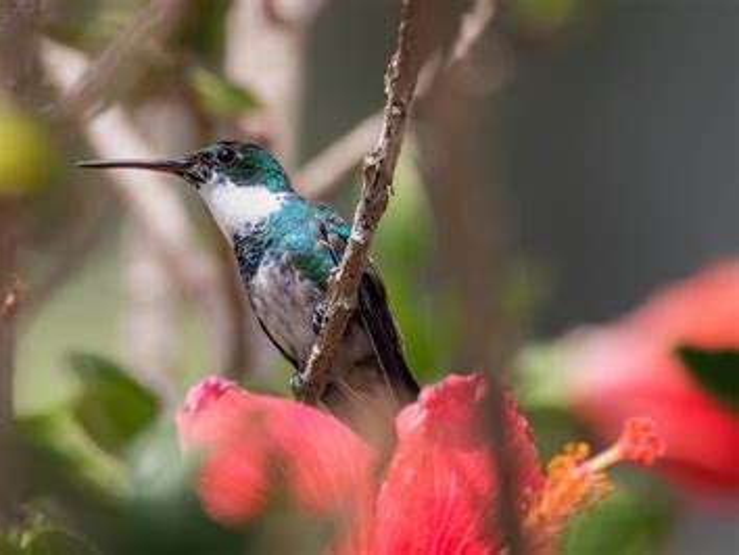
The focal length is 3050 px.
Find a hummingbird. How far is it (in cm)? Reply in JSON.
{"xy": [299, 278], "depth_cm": 63.6}
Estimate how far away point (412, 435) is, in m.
0.429
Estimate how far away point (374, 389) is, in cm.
58.5
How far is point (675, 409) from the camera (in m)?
0.533
